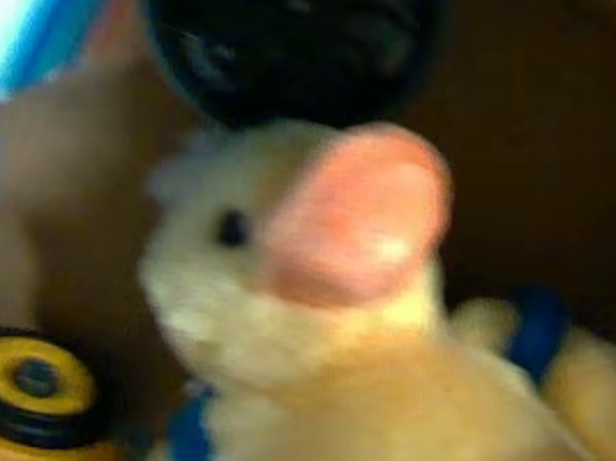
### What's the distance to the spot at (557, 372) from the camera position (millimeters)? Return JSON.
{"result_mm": 132}

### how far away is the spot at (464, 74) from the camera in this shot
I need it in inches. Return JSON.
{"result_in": 6.1}

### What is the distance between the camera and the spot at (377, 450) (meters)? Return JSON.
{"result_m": 0.116}

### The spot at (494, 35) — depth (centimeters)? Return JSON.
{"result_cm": 15.2}

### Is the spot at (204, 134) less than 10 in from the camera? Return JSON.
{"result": true}

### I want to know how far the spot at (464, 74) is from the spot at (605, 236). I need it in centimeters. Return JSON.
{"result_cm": 5.0}

